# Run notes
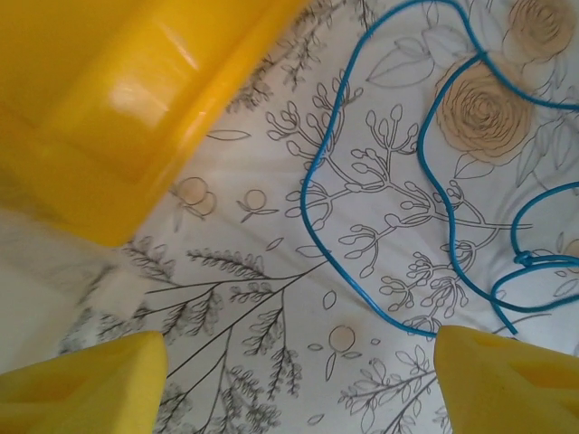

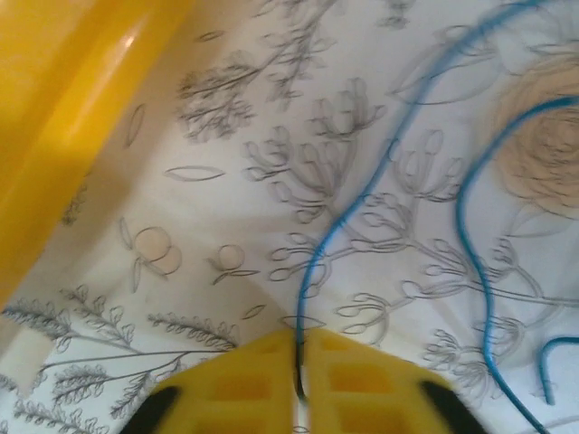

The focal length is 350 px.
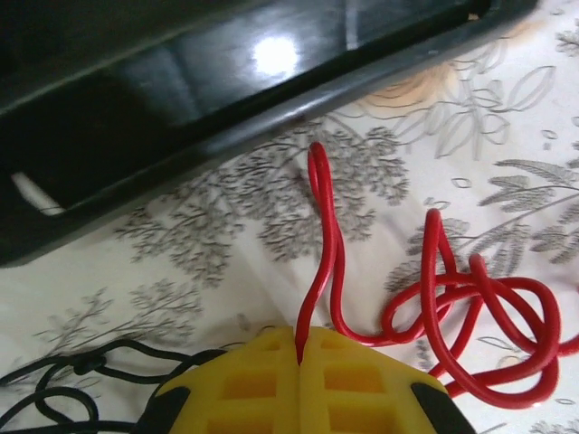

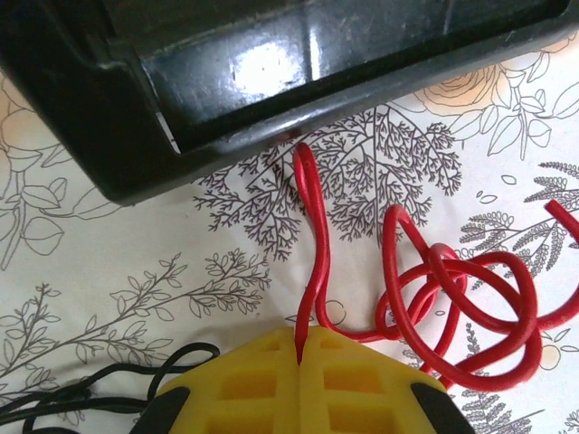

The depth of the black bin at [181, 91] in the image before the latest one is 5.9 centimetres.
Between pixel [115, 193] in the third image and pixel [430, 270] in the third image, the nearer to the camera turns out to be pixel [115, 193] in the third image.
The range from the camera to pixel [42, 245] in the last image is 8.8 centimetres.
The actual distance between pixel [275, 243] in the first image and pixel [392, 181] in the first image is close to 4.6 centimetres.
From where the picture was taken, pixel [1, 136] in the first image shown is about 6.0 centimetres away.
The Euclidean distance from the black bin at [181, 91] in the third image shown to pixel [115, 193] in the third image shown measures 2.2 centimetres.
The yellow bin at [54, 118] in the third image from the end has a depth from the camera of 8.2 centimetres.
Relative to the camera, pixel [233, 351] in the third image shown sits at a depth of 7.8 centimetres.
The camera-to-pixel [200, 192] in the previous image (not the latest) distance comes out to 9.5 centimetres.
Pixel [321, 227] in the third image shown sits 9.9 centimetres from the camera.
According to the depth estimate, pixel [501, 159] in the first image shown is 12.8 centimetres from the camera.
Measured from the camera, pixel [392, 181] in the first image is 12.2 centimetres away.
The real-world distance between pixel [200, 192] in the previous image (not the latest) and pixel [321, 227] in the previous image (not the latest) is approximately 3.4 centimetres.
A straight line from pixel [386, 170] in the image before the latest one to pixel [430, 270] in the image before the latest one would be 3.2 centimetres long.
